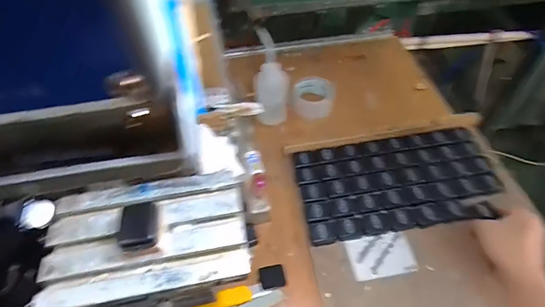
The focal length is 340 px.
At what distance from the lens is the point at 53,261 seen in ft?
1.073

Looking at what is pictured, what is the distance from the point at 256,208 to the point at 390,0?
0.674 m

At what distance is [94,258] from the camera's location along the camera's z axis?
327 mm

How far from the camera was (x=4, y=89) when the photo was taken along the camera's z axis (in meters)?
0.137

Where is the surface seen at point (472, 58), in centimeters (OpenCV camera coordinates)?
(89.9, -42.6, 152.6)

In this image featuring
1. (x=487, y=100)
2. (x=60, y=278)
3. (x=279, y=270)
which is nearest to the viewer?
(x=60, y=278)

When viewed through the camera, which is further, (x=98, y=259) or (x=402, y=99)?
(x=402, y=99)

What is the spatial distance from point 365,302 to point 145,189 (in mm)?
354

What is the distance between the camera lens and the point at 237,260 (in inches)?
12.99

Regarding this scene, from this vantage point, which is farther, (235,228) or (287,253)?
(287,253)

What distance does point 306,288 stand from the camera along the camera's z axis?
20.79 inches

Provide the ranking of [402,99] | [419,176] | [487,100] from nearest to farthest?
[419,176]
[402,99]
[487,100]

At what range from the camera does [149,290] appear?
0.307m

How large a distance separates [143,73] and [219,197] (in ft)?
0.913

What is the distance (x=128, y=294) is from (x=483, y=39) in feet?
4.069

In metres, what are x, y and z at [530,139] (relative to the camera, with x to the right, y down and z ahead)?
(1.257, -0.067, 1.651)

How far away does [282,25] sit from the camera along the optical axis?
846 mm

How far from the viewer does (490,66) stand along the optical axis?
1.832 m

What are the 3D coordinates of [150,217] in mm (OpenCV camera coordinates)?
(-118, 62, 329)

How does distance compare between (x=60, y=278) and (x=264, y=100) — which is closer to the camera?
(x=60, y=278)

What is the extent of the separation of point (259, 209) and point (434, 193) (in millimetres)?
310

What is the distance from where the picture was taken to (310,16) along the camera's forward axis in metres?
0.863

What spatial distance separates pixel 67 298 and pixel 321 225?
375 millimetres
